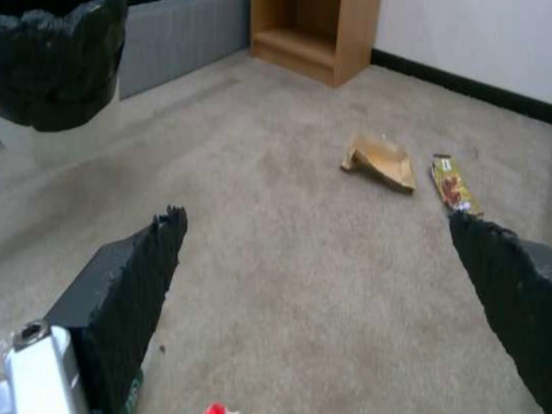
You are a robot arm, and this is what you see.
From the look of it, pixel <220, 274> is 0.588 metres from the camera.
Between the wooden nightstand at <313, 27> and the tan paper scrap at <381, 162>, the one lying at greater depth is the wooden nightstand.
Of the candy wrapper at <452, 182> and pixel <462, 282>, the more remote from the camera is the candy wrapper at <452, 182>.
The distance between the lens and pixel <121, 189> is 0.736 metres.
The camera is separated from pixel <383, 79> by 1.284 metres.
The camera is separated from pixel <416, 67> by 1.307 metres.
From the viewpoint of this photo, pixel <182, 52> is 1.168 metres away.
